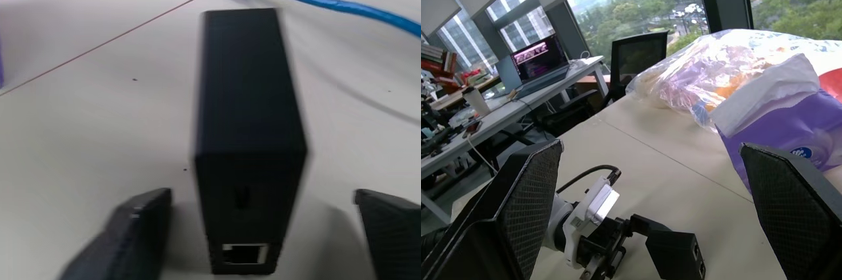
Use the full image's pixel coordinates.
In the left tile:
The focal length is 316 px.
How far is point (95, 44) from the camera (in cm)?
16.8
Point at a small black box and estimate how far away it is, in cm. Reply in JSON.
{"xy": [246, 154], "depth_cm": 5.7}
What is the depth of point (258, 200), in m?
0.065
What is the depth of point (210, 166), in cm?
5.9
